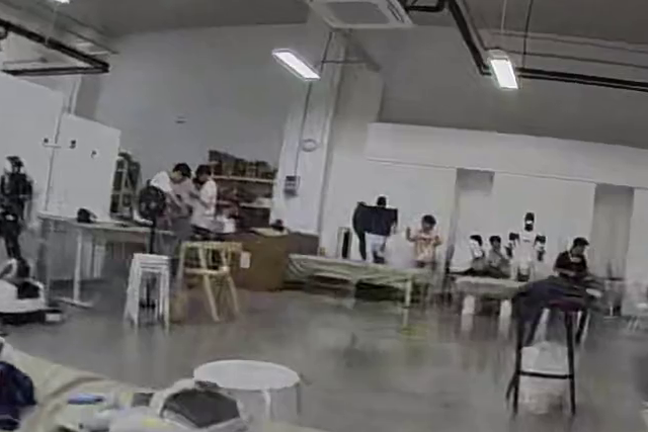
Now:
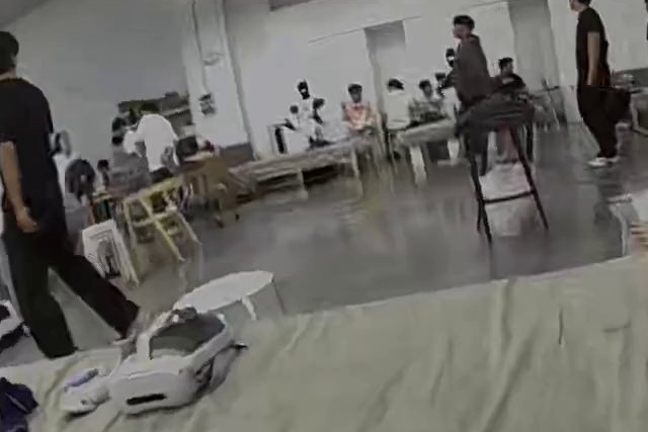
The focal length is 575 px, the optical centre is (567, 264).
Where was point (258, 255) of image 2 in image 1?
[290, 347]
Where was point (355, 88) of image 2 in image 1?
[430, 219]
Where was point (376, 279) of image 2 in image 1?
[394, 412]
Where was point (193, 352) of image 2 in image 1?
[202, 428]
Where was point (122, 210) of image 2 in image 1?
[178, 251]
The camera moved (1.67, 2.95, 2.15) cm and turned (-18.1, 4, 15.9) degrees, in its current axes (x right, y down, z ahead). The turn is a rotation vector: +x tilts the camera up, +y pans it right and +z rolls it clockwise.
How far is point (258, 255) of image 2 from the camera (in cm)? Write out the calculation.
Match in image 1: (290, 347)
Lens distortion: too large to triangulate
Depth by eye ≈ 395.5 cm
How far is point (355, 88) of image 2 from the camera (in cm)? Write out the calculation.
Match in image 1: (430, 219)
Lens distortion: too large to triangulate
Depth by eye ≈ 722.8 cm
